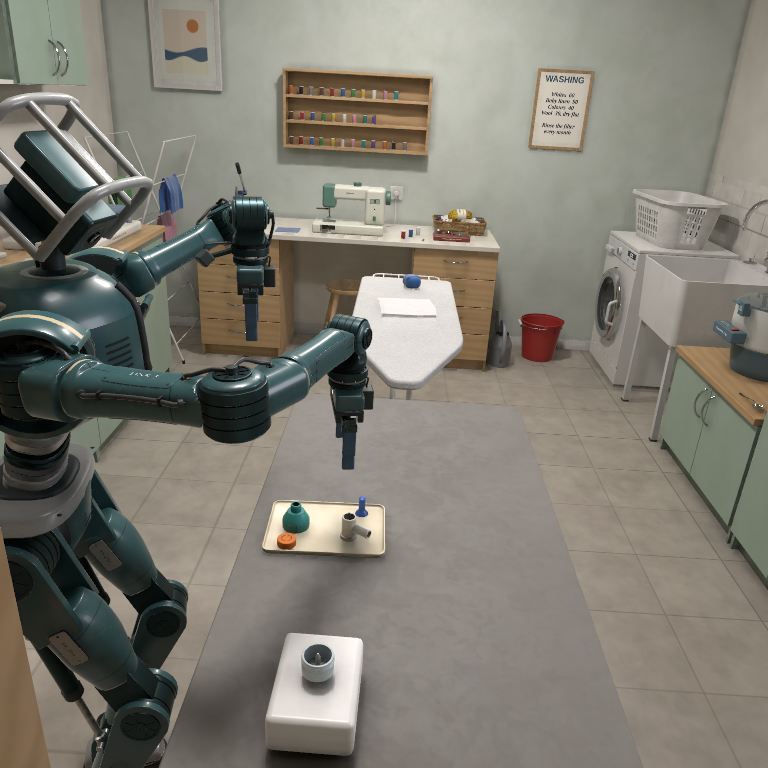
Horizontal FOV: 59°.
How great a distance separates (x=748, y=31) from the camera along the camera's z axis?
3900 millimetres

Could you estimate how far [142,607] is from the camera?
152.7 cm

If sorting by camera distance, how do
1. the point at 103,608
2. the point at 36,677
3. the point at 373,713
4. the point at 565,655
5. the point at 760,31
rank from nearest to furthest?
the point at 373,713 → the point at 565,655 → the point at 103,608 → the point at 36,677 → the point at 760,31

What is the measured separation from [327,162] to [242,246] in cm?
333.1

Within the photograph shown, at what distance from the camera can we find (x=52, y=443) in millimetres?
1146

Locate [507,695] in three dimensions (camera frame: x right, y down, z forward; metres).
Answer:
(0.172, 0.434, 0.939)

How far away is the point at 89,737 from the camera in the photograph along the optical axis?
177.8 cm

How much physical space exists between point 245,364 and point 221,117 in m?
1.563

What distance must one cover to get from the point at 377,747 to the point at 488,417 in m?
1.010

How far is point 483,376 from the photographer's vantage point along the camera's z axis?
4216mm

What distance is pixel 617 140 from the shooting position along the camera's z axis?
13.825 feet

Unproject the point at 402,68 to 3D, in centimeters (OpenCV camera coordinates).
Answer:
(11.2, -191.5, 409.4)

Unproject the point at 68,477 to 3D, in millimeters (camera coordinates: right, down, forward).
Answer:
(-579, 172, 1237)

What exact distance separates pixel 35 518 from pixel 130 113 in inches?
149.68

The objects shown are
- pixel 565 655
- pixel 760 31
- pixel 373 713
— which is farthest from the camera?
pixel 760 31

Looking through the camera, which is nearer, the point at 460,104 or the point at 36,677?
the point at 36,677

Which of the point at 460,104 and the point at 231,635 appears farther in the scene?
the point at 460,104

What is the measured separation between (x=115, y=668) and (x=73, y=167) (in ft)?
2.878

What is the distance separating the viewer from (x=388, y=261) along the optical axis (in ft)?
14.951

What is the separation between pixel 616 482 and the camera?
10.230ft

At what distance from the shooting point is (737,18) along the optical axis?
3.929 m

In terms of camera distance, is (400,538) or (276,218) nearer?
(400,538)

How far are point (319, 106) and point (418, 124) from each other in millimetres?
625
